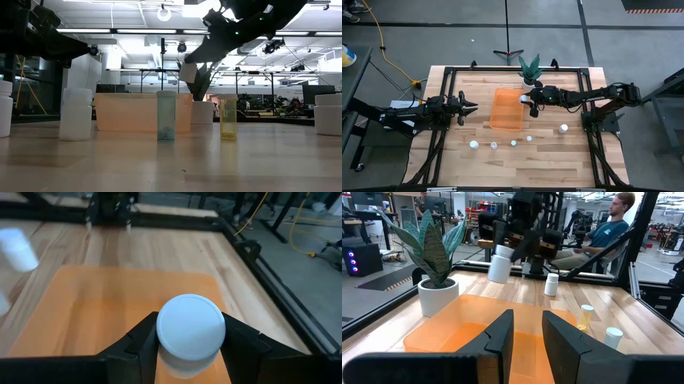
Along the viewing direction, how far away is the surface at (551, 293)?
Close to 0.600 metres.
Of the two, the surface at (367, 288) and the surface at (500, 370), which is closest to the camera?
The closer one is the surface at (500, 370).
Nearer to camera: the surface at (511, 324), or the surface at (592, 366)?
The surface at (592, 366) sits closer.
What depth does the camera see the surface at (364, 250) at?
Estimated at 2.794 metres.
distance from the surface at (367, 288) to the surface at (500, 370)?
Just about 3.091 metres.
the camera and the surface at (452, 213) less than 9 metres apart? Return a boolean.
True
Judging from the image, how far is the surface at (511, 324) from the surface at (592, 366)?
About 0.045 metres apart.
